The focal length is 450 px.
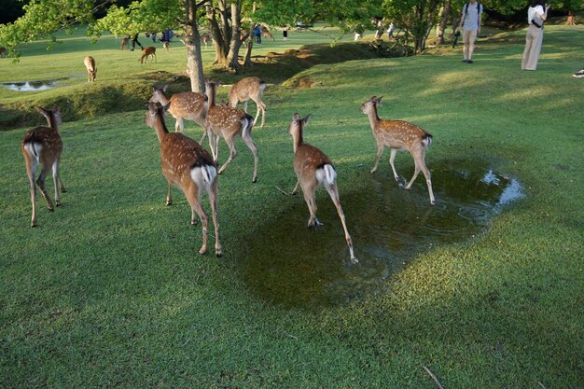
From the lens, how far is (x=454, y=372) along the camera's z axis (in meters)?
2.86

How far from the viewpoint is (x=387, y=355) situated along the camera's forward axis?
2.99 m

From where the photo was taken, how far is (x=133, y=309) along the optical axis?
3.40 m

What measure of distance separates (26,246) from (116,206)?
40.3 inches

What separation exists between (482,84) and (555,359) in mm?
8474

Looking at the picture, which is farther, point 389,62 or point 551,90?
point 389,62

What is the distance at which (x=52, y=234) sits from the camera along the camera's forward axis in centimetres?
443

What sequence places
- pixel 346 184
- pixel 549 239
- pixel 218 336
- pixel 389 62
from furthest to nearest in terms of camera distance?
1. pixel 389 62
2. pixel 346 184
3. pixel 549 239
4. pixel 218 336

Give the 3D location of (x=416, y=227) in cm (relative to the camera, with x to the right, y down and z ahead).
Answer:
(129, 34, 469)

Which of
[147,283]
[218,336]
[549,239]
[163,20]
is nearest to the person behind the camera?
[218,336]

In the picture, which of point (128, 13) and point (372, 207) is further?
point (128, 13)

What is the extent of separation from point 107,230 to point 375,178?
328 centimetres

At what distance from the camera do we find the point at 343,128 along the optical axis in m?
7.95

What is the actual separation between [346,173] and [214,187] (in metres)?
2.34

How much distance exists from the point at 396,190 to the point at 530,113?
462 cm

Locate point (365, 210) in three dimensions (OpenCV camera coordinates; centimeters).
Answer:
(81, 18, 502)

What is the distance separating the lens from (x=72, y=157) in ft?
21.7

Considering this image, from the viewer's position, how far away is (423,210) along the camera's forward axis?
5078 millimetres

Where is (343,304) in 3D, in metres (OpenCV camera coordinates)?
(0.40, 0.85, 3.49)

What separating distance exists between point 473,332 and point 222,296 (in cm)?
188

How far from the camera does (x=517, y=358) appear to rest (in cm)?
296

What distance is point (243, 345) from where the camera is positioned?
306cm

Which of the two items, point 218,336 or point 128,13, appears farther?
point 128,13
